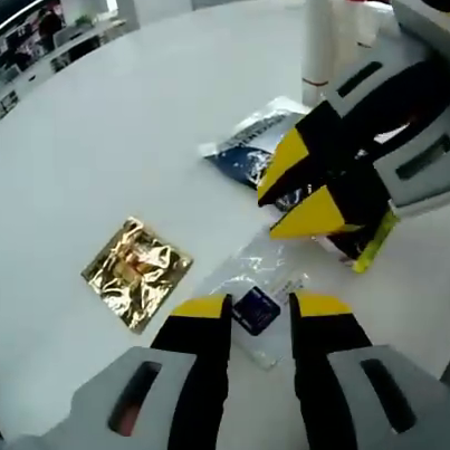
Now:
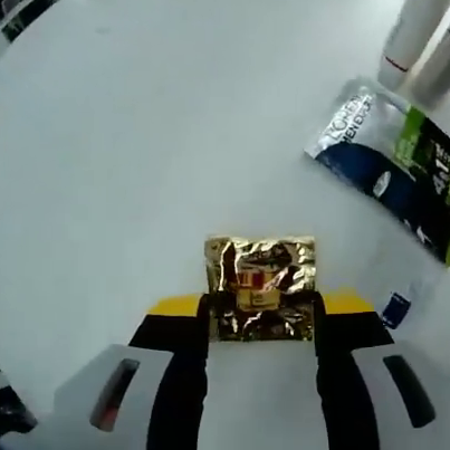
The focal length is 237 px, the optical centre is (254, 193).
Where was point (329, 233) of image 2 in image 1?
[200, 216]
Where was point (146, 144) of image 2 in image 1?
[106, 151]
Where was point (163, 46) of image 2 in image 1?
[144, 91]
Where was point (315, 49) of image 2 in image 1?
[252, 87]
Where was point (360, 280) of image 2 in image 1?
[220, 263]
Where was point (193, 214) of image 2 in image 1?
[112, 193]
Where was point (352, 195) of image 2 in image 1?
[233, 187]
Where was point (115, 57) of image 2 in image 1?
[113, 98]
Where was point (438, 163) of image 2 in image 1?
hidden
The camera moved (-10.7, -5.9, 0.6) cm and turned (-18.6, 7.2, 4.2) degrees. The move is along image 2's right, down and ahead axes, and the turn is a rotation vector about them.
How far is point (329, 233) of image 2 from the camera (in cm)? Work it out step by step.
In image 1: (200, 216)
Lens distortion: small
Corrected for the turn = (200, 216) rotated by (18.6, -7.2, -4.2) degrees = (165, 143)
Shift in x = 165 - 329 = -164 px
Pixels from centre = 165 - 254 = -89 px
Depth = (focal length · move right - pixels from centre · move ahead) / shift = (237 · (-10.7) - (-89) · 0.6) / (-164) = (-2535.9 - (-53.4)) / (-164) = -2482.5 / (-164) = 15.1 cm
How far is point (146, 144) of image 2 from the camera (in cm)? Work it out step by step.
In image 1: (106, 151)
Lens distortion: too large to triangulate
Depth by eye ≈ 16.5 cm
